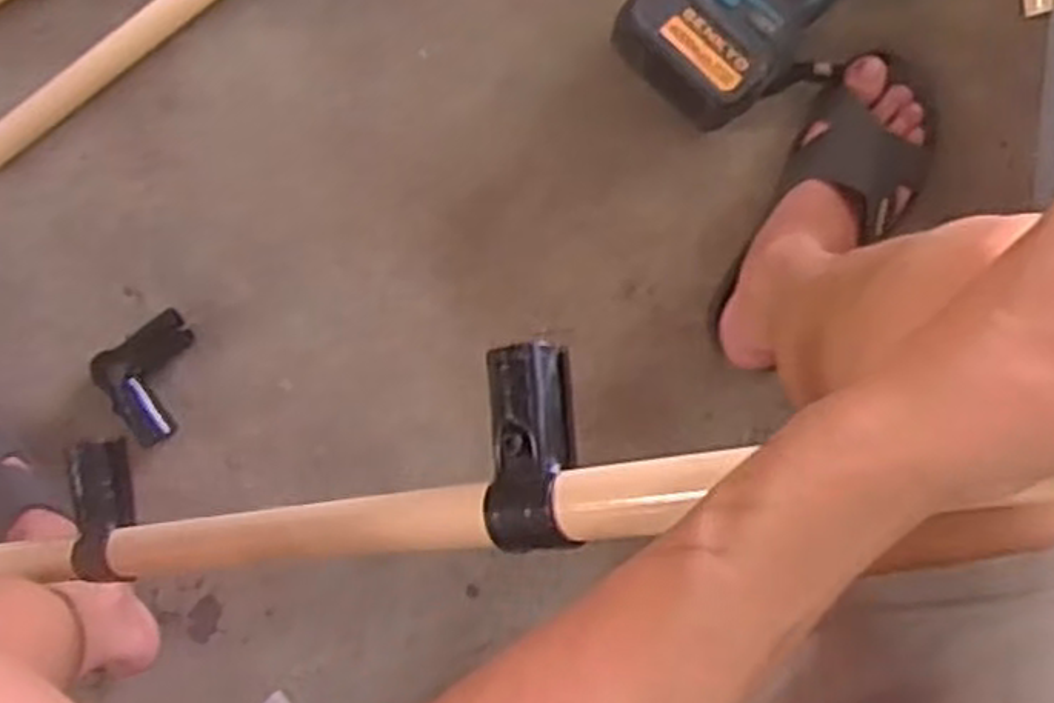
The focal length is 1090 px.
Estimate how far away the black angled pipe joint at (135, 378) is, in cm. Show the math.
Edge pixels: (97, 389), (192, 328)
Real size ≈ 8.8 cm
Size in pixels = √((192 − 97)² + (389 − 328)²) = 113 px
Depth = focal length × real size ÷ size in pixels = 1090 × 8.8 ÷ 113 = 84.9 cm
